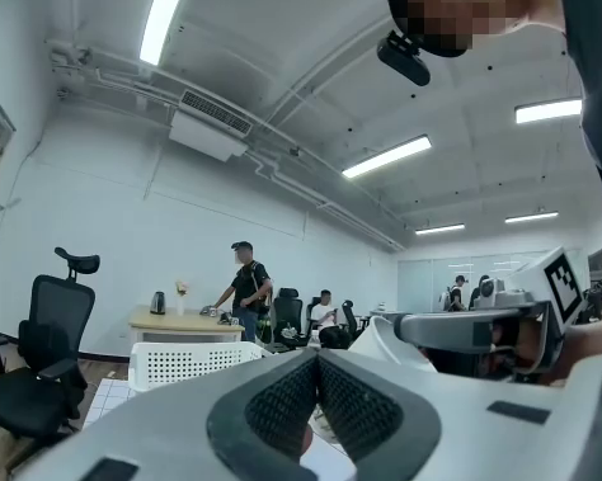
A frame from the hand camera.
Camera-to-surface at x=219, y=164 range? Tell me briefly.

Roughly 2.79 meters.

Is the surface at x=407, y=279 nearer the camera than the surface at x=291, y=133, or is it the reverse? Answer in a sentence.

The nearer one is the surface at x=291, y=133.

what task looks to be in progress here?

Someone seems to be using a gripper to handle a small reddish object near the white basket, though the exact task isn't clear.

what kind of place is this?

An office-like room with white walls

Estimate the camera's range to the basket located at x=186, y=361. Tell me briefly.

About 0.45 meters.

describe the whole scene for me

The camera looks out past dark gripper jaws into a white-walled room with strip lights and exposed pipes on the ceiling. A white perforated basket sits nearby, with a black office chair on the left and a wooden desk behind it. Several people are around, including one in a cap standing by the desk and one seated further back.

